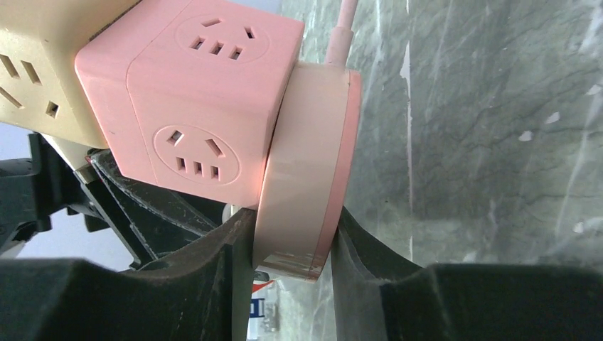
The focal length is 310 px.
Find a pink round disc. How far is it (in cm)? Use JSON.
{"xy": [307, 177], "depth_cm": 10.7}
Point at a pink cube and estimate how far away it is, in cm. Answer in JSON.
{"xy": [192, 92], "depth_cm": 9.7}
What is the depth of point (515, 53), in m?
0.118
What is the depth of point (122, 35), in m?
0.104
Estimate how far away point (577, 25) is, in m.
0.099
